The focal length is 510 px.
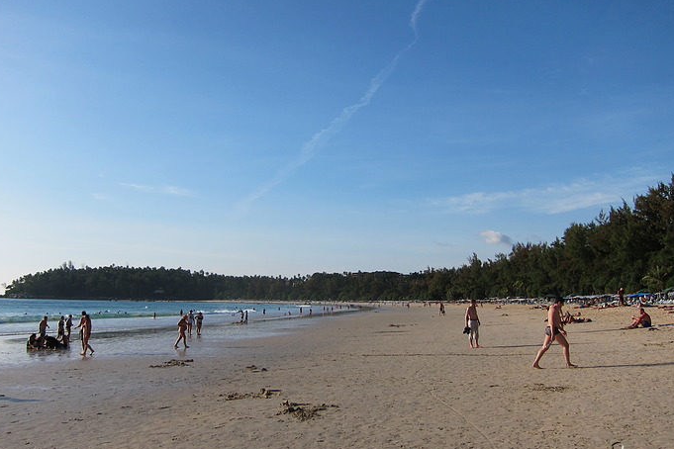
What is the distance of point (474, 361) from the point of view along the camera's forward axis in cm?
1528

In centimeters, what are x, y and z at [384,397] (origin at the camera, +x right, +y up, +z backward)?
(97, -353, -1035)

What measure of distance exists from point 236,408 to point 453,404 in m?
4.14

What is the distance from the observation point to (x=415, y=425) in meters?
7.98

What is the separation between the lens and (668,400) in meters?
8.83

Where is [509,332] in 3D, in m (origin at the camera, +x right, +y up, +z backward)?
(9.18, -5.79, -27.03)

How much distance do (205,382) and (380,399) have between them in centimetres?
556

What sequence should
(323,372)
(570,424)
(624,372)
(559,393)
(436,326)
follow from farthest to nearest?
1. (436,326)
2. (323,372)
3. (624,372)
4. (559,393)
5. (570,424)

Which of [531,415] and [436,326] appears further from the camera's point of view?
[436,326]

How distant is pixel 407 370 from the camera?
45.9 ft

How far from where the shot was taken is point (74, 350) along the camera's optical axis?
2394 centimetres

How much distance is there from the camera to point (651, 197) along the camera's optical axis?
219ft

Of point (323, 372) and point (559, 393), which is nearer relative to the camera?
point (559, 393)

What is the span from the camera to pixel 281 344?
26014 mm

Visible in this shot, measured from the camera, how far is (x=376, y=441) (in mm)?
7193

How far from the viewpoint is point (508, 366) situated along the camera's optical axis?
548 inches

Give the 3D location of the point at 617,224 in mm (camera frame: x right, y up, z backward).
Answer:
(40357, 55, -72940)

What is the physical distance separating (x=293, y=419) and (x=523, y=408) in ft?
13.0

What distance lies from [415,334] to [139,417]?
21661 millimetres

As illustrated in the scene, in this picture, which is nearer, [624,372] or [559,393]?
[559,393]

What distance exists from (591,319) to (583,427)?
29.8 metres

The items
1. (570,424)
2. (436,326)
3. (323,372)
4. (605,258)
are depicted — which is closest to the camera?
(570,424)

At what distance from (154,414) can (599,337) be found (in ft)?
59.2
